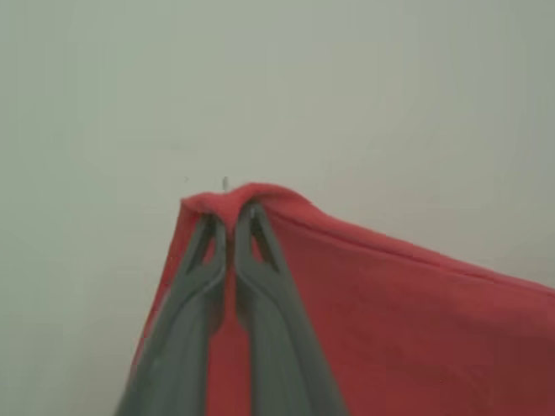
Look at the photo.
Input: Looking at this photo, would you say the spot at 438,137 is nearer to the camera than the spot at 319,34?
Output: No.
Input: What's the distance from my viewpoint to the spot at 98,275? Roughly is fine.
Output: Approx. 23 centimeters.
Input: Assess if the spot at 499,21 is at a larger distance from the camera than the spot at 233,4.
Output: Yes.
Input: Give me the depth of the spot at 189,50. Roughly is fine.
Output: Approx. 23 centimeters.
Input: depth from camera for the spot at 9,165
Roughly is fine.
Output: Approx. 20 centimeters.
